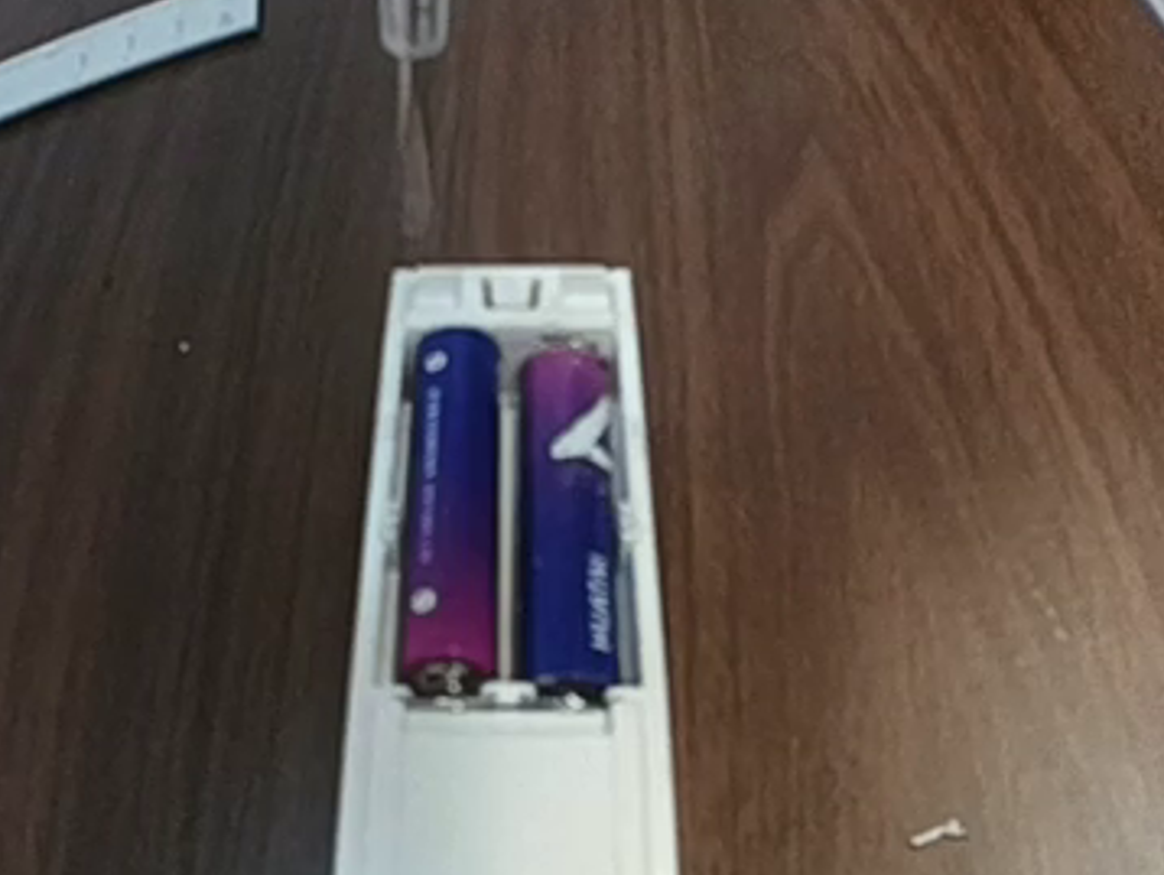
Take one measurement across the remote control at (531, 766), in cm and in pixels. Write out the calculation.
Physical span ≈ 2.9 cm
Opposite edges: (343, 766), (671, 766)
Span in pixels = 671 − 343 = 328 px
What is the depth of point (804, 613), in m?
0.134
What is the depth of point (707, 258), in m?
0.169
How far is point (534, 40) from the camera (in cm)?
21.3
